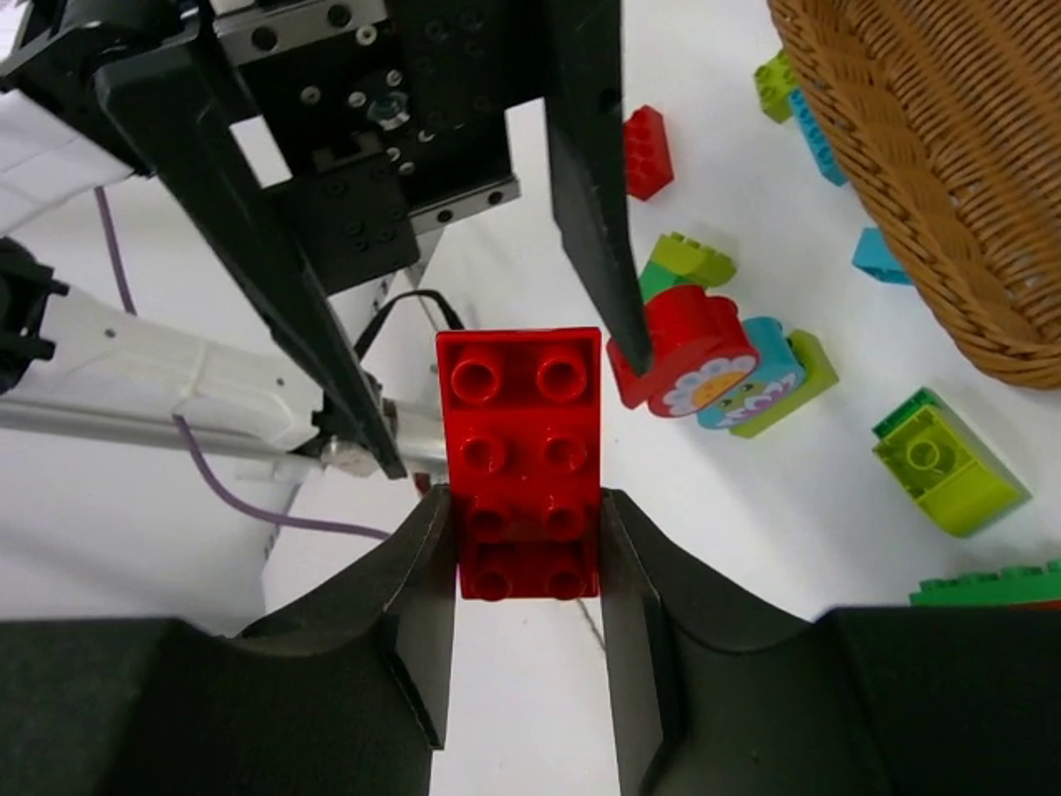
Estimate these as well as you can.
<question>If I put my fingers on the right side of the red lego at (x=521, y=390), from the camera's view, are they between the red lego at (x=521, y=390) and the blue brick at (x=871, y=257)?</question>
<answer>yes</answer>
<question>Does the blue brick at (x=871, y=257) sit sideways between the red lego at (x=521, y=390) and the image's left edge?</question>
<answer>no</answer>
